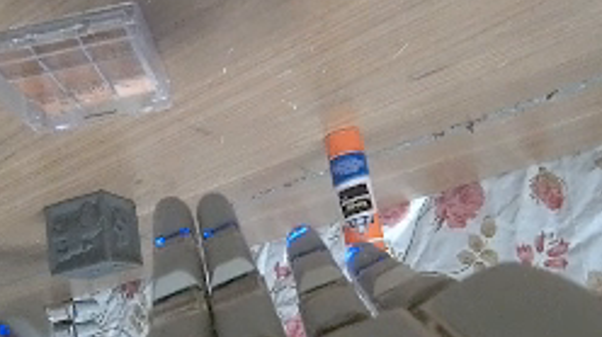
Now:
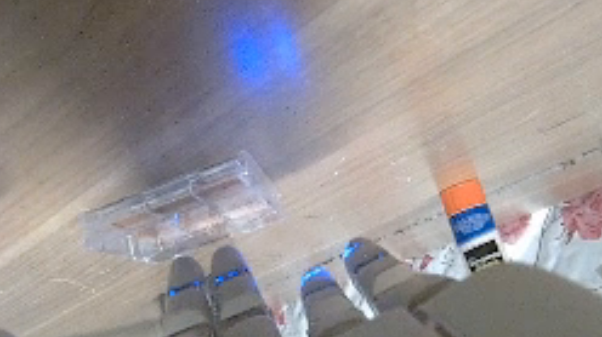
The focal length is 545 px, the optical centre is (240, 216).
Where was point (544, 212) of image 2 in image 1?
[421, 200]
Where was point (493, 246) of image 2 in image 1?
[364, 188]
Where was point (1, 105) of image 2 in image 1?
out of view
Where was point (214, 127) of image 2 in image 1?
out of view
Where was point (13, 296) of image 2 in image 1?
out of view
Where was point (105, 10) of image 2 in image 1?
out of view
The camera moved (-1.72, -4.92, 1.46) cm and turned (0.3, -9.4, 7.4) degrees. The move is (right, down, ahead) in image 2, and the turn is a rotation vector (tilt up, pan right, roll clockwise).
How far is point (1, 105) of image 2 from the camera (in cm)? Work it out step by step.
In image 1: out of view, so can't triangulate
Depth by eye ≈ 12.7 cm
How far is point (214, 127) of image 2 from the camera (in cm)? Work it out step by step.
In image 1: out of view, so can't triangulate
Depth by eye ≈ 17.2 cm
